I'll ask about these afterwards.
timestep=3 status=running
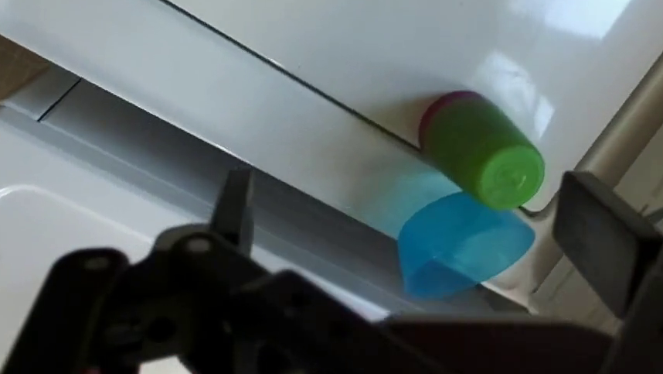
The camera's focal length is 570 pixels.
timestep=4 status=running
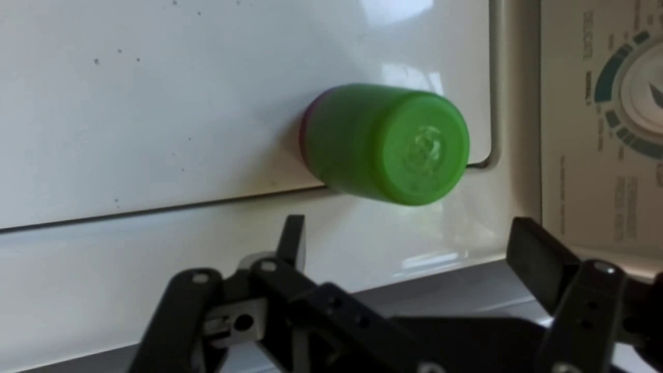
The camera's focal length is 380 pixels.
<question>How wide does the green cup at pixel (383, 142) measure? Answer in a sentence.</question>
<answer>That'd be about 5.8cm.</answer>
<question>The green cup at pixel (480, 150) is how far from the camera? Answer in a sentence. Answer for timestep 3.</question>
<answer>The green cup at pixel (480, 150) sits about 41.6cm away.</answer>
